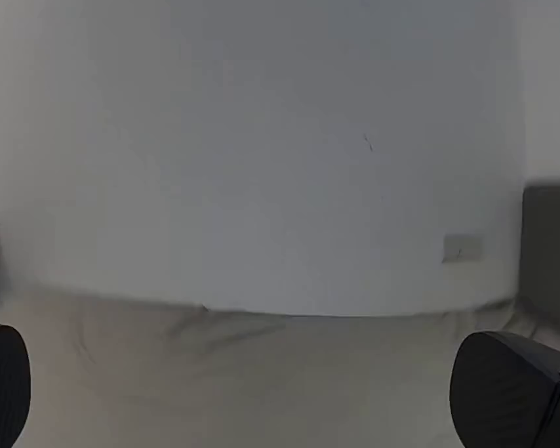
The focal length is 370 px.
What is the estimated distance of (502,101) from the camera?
4.145ft

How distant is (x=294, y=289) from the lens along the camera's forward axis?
1397 mm

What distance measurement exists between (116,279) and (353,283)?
0.934 metres

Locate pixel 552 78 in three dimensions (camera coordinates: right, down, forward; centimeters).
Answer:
(102.4, -46.9, 107.7)

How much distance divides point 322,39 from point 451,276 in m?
1.033

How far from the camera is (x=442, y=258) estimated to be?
135.2 centimetres

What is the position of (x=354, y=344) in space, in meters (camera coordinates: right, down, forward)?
(0.230, 0.375, 1.123)

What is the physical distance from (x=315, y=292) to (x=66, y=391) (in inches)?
35.50

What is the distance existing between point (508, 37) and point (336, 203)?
39.41 inches

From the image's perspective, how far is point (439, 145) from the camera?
4.274 ft

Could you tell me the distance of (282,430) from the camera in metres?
0.724

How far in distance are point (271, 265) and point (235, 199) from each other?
28.3cm

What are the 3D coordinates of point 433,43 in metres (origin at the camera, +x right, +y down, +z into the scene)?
(0.611, -0.665, 1.254)

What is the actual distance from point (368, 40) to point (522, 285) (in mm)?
1167

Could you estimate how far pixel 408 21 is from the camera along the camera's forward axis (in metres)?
1.249

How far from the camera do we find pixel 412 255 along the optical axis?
1358mm

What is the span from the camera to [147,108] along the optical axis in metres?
1.344

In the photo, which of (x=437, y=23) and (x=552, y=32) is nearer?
(x=552, y=32)

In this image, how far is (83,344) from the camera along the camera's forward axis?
1058mm

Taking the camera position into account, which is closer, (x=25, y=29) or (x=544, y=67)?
(x=544, y=67)
